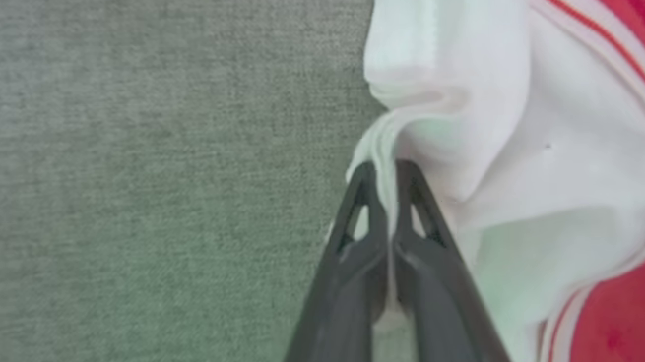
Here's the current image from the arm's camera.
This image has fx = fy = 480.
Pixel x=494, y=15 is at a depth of 96 millimeters.
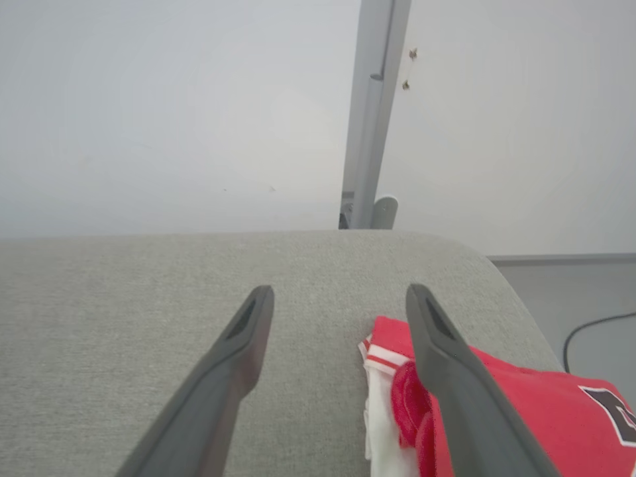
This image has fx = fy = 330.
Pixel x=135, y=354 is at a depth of 244 millimeters.
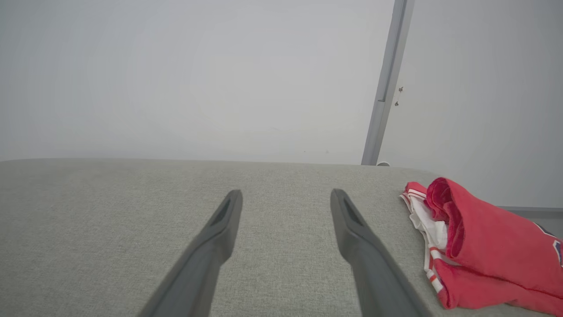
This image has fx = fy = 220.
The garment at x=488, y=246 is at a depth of 228 millimeters.
